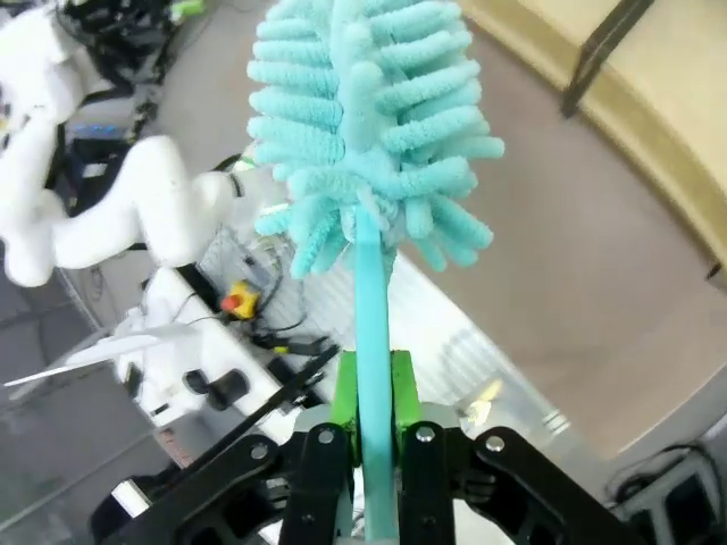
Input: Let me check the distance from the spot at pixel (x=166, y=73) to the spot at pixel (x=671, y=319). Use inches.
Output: 98.6 inches.
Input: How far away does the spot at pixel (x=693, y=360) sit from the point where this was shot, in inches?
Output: 23.2 inches.
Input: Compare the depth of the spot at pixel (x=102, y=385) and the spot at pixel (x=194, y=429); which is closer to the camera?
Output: The spot at pixel (x=194, y=429).
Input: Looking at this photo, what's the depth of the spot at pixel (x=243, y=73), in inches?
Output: 32.1 inches.
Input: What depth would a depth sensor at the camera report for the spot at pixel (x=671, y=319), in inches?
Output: 23.6 inches.
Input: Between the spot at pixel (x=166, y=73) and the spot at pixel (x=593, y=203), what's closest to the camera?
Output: The spot at pixel (x=593, y=203).
